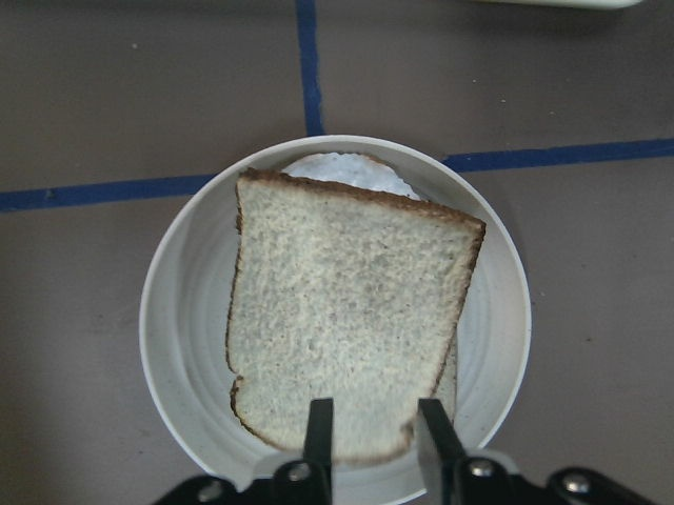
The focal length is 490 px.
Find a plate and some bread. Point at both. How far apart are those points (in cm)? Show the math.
Plate: pixel (187, 283), depth ≈ 25.0 cm
Bread: pixel (352, 281), depth ≈ 21.8 cm
Gap in the image plane ≈ 8.3 cm
Depth gap = 25.0 − 21.8 = 3.2 cm
Total distance = √(gap in the image plane² + depth gap²) = √(8.3² + 3.2²) = 8.9 cm
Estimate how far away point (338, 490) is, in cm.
27.2
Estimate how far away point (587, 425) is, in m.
0.298
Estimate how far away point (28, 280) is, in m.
0.257
